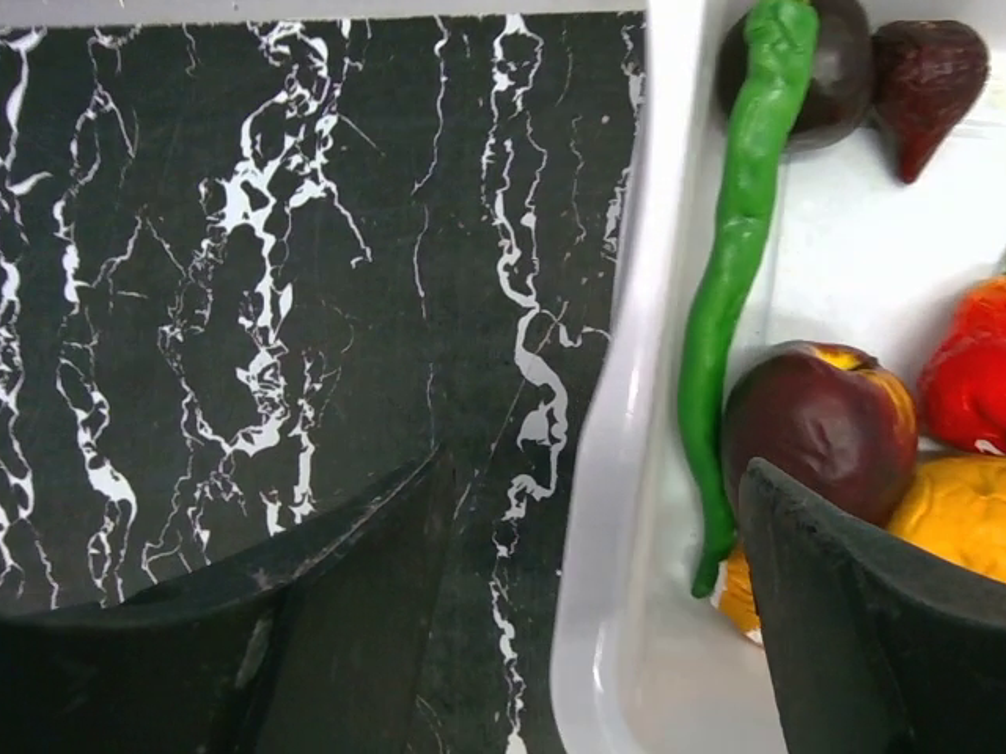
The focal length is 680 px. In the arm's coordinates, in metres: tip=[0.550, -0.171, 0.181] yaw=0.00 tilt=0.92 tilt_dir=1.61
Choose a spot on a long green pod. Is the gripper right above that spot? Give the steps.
Long green pod: pixel (755, 165)
Where the gripper would land: (599, 462)
Error right in the picture ≈ 0.049 m
Error up in the picture ≈ 0.098 m
Picture right, in the arm's axes = (cos(yaw), sin(yaw)) = (cos(0.00), sin(0.00)) = (1.000, 0.000)
Picture up, in the arm's axes = (-sin(yaw), cos(yaw)) = (0.000, 1.000)
Move = error right × picture right + error up × picture up = 0.049 × (1.000, 0.000) + 0.098 × (0.000, 1.000) = (0.049, 0.098) m
New position = tip + move = (0.550, -0.171) + (0.049, 0.098) = (0.599, -0.073) m
Length of the move = √(0.049² + 0.098²) = 0.110 m
Lined up (within 0.02 m)? 0.110 ≥ 0.02, so no
